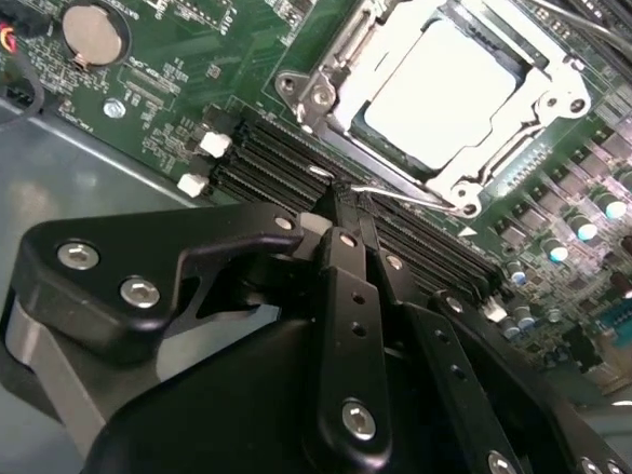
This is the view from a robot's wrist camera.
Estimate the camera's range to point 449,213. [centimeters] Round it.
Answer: 19
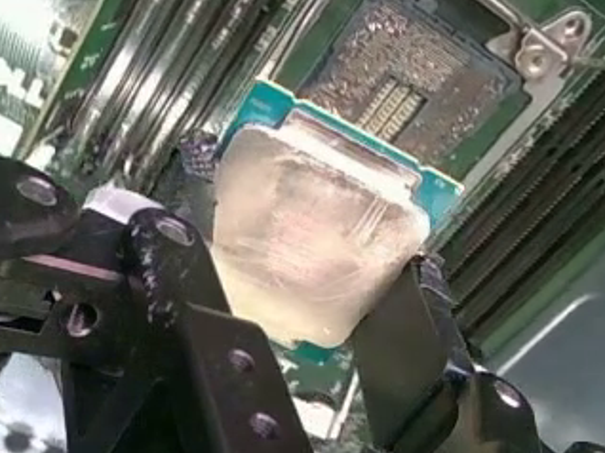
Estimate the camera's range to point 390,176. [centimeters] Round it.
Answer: 14
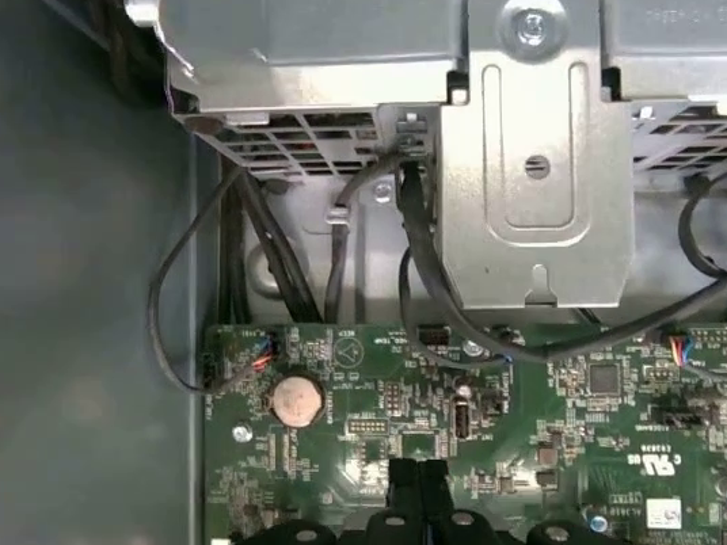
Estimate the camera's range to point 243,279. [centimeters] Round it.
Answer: 24
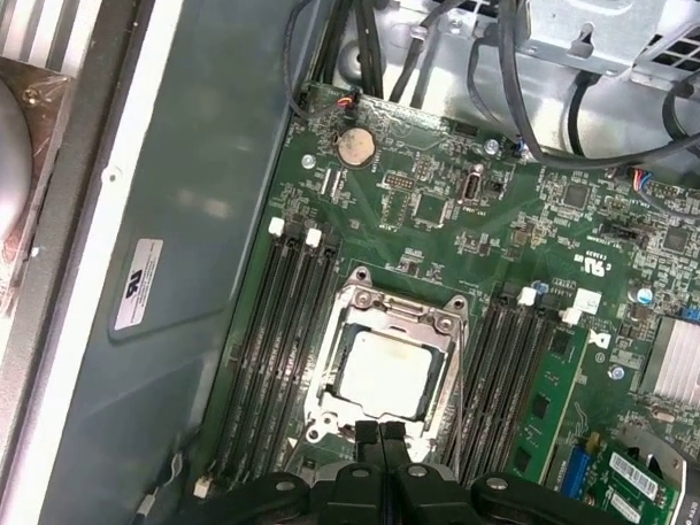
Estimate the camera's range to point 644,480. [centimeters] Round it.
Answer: 19
